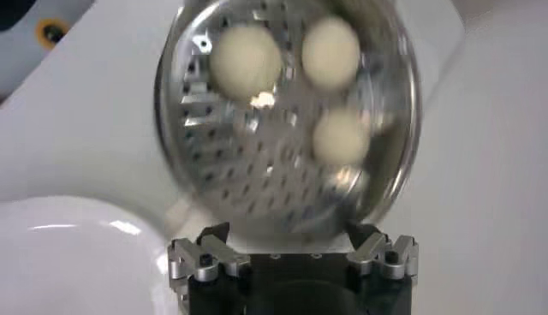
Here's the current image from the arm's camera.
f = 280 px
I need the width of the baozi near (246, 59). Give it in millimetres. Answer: 73 mm
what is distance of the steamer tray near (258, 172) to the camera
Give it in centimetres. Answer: 33.0 cm
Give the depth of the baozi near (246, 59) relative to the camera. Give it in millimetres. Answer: 271 mm
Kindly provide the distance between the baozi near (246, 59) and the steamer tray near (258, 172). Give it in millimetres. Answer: 126 mm
